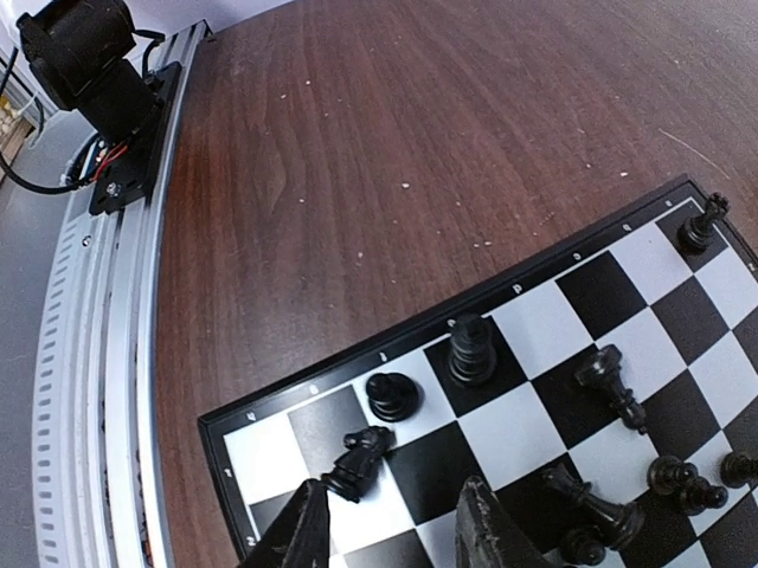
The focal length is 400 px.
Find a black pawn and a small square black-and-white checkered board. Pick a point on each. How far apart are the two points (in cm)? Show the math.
Black pawn: pixel (393, 393), depth ≈ 14.3 cm
Small square black-and-white checkered board: pixel (620, 284), depth ≈ 15.3 cm
Offset across the image ≈ 10.5 cm
Depth offset = 15.3 − 14.3 = 1.0 cm
Total distance = √(offset across the image² + depth offset²) = √(10.5² + 1.0²) = 10.5 cm
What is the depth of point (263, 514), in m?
0.142
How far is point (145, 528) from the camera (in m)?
0.165
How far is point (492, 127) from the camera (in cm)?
22.7
